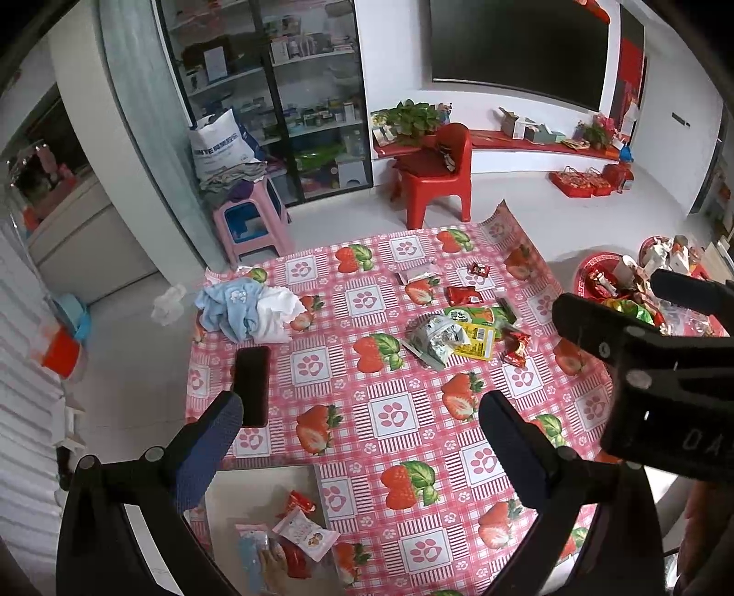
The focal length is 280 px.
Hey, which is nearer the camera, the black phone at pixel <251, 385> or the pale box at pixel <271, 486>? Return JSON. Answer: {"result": "pale box"}
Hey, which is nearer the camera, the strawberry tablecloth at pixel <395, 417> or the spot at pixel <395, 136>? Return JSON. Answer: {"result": "strawberry tablecloth at pixel <395, 417>"}
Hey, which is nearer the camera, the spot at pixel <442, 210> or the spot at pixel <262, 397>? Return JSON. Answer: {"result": "spot at pixel <262, 397>"}
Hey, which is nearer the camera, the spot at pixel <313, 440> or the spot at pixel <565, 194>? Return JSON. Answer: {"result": "spot at pixel <313, 440>"}
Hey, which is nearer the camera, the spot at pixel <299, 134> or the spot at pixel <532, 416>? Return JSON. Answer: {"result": "spot at pixel <532, 416>"}
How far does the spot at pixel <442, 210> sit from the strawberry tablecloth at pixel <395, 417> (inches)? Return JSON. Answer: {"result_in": 58.3}
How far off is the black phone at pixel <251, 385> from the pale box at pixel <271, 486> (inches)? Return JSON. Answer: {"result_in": 7.6}
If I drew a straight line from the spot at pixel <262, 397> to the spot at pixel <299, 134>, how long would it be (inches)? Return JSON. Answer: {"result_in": 57.3}
